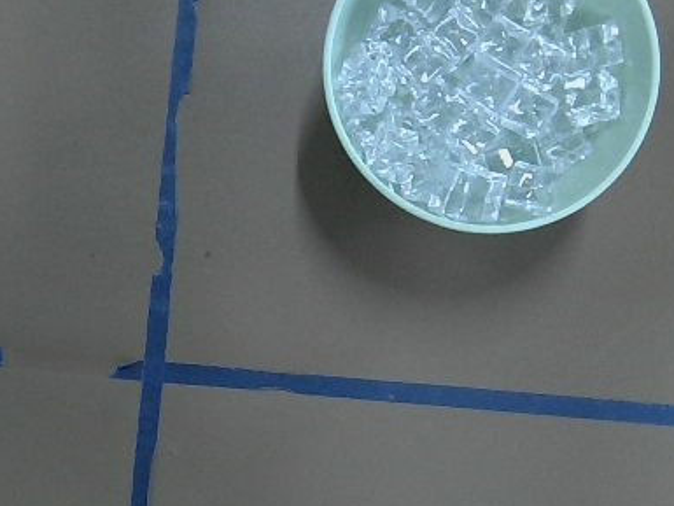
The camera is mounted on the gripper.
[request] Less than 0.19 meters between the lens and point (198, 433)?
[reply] no
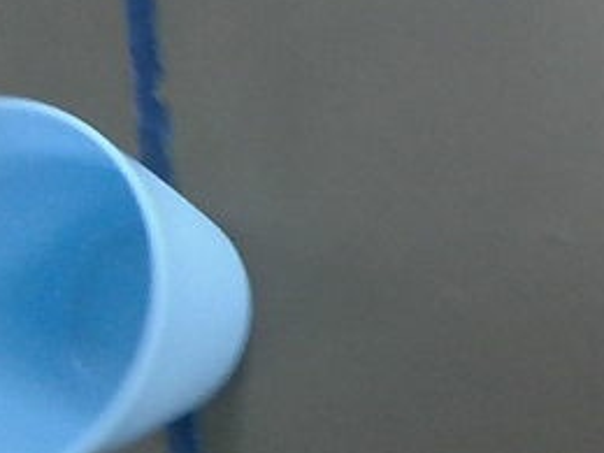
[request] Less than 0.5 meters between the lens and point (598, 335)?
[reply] yes
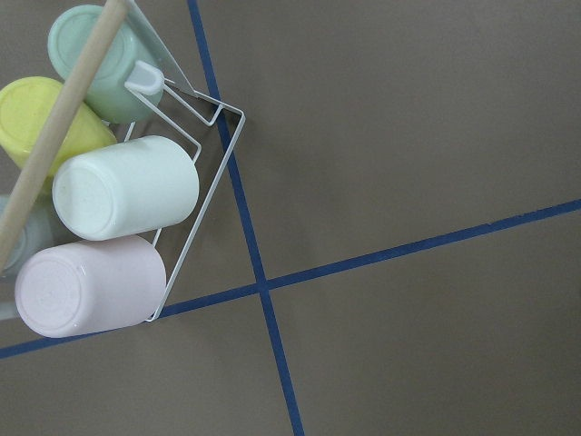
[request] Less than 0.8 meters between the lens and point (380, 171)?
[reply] yes
